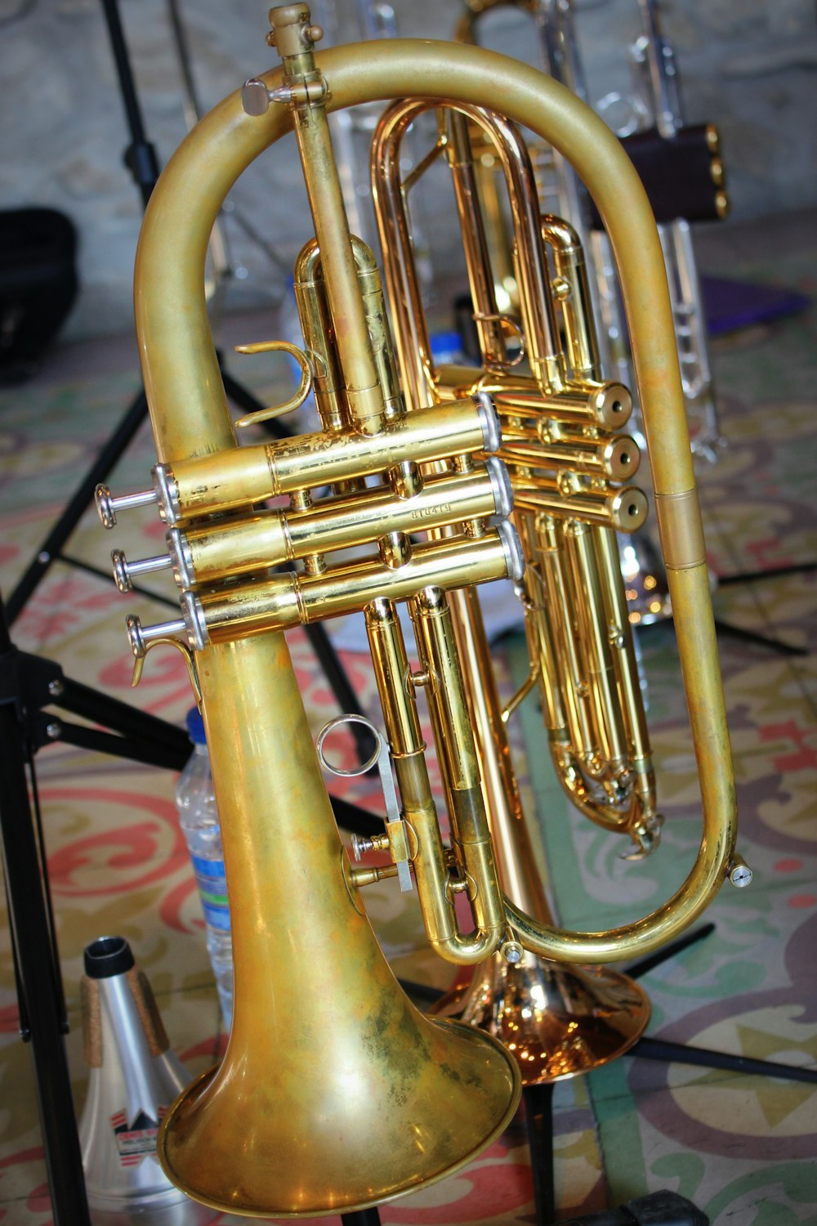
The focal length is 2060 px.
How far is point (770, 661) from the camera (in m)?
1.569
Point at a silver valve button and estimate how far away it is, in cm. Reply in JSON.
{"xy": [157, 563], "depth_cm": 84.5}
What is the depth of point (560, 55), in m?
1.502
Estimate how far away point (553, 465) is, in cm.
90.2
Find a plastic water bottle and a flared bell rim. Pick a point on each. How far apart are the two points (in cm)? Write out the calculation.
Plastic water bottle: at (206, 857), depth ≈ 117.6 cm
Flared bell rim: at (350, 1203), depth ≈ 85.4 cm
Gap in the image plane ≈ 14.0 cm
Depth gap = 117.6 - 85.4 = 32.2 cm
Distance = √(gap in the image plane² + depth gap²) = √(14.0² + 32.2²) = 35.1 cm
